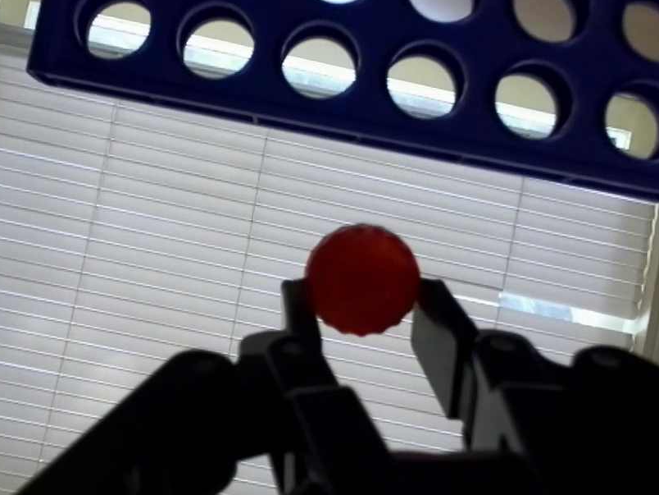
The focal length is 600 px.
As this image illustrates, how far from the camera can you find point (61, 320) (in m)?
0.701

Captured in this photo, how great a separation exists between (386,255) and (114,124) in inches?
25.09

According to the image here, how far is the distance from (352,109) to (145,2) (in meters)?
0.078

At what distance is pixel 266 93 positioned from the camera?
0.194 metres

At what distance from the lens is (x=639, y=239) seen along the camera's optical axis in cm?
81.8

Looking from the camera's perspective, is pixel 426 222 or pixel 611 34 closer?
pixel 611 34

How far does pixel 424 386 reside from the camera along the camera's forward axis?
2.528 ft

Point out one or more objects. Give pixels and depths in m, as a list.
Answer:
- red token (362, 265): 0.164 m

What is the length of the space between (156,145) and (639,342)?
647mm

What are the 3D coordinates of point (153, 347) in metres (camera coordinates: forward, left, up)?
(0.720, 0.216, -0.123)

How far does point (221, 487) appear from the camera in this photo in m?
0.119

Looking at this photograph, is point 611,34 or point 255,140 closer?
point 611,34

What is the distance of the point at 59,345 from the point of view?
70.1 cm

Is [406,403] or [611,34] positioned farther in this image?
[406,403]

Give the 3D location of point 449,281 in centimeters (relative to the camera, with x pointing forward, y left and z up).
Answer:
(78.1, -14.8, -4.2)

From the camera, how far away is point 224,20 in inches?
8.10

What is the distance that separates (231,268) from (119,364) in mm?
181

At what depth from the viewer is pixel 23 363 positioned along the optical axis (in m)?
0.693
